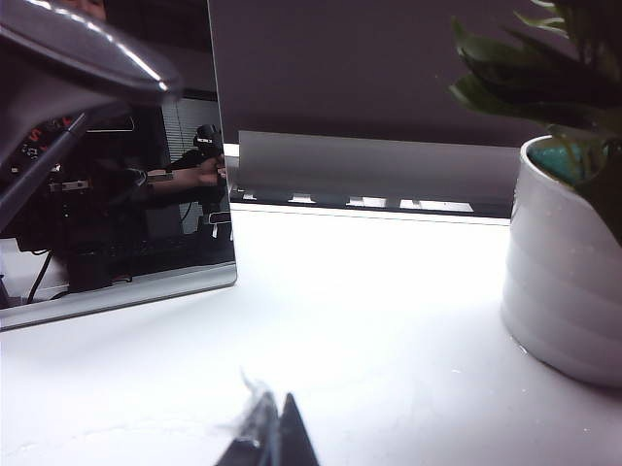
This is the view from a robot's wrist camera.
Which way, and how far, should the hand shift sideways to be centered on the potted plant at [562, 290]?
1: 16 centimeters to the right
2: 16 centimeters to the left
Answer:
1
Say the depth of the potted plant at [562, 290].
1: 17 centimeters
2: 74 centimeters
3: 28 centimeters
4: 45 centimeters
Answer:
3
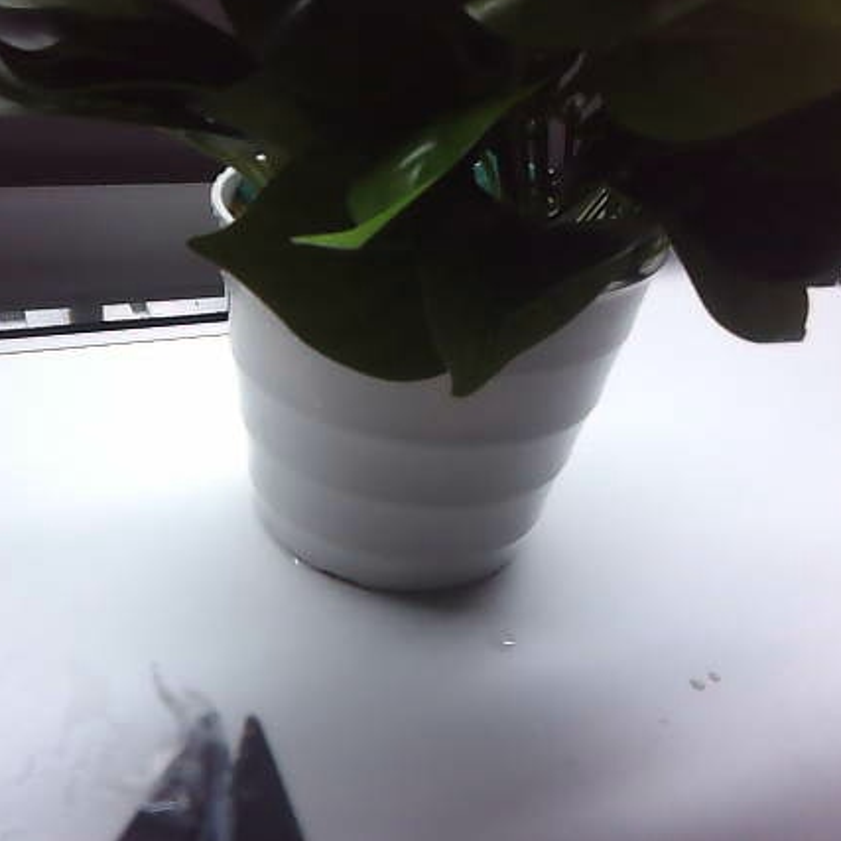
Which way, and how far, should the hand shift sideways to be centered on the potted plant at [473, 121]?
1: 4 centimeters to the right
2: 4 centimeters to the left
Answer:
1
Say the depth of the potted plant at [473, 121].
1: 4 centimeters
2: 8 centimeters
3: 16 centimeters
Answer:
3
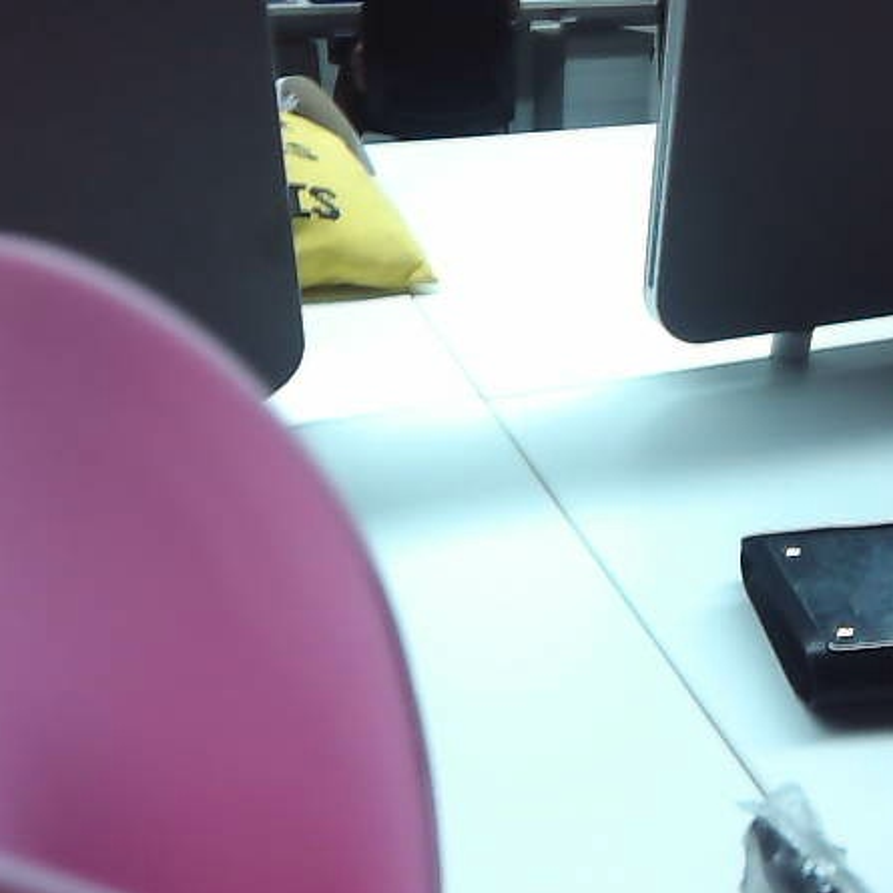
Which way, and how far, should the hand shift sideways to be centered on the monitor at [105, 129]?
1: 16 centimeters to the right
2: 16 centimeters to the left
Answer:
2
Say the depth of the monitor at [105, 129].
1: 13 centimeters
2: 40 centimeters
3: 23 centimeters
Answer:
2
